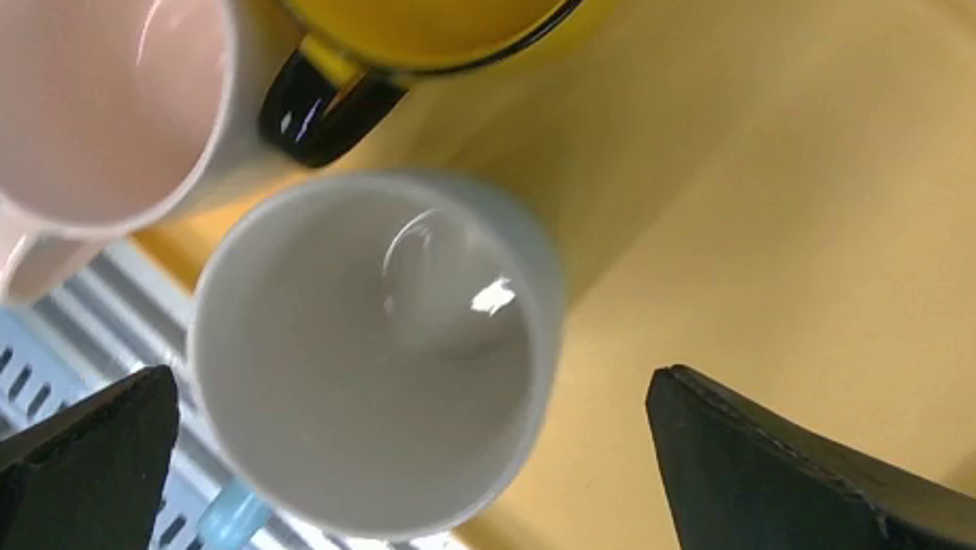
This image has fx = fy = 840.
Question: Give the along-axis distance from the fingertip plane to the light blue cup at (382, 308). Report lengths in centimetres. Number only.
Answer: 8.5

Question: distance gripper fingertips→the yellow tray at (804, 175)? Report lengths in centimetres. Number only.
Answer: 15.5

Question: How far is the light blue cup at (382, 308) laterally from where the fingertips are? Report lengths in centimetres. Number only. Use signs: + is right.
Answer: -1.1

